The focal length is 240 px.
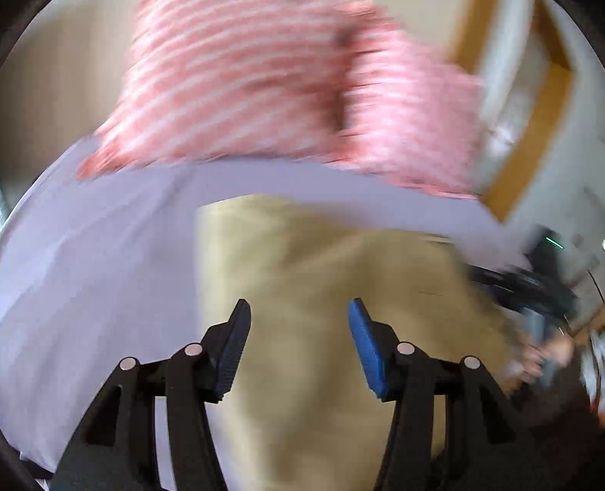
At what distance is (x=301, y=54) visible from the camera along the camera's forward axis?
0.36 m

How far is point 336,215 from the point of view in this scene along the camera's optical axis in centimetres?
31.6

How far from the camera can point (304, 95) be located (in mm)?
409

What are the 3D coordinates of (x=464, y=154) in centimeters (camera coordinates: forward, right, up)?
(52.9, 47.4, 26.6)

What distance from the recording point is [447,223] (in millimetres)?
423

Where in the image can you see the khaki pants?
[310, 288]

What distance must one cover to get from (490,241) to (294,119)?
539mm

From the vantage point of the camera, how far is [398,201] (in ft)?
1.36

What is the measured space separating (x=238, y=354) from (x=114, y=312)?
138 millimetres

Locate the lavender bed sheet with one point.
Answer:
(93, 257)

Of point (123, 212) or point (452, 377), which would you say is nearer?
point (452, 377)

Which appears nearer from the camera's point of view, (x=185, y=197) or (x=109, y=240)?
(x=109, y=240)

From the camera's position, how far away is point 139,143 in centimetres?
29.3

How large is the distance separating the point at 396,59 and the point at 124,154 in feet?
1.98

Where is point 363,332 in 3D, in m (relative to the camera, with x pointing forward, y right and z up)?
(0.091, 0.026, -0.036)

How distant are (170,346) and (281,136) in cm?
37.4

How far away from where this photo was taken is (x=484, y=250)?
40.2 centimetres

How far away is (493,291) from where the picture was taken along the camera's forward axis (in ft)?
0.85
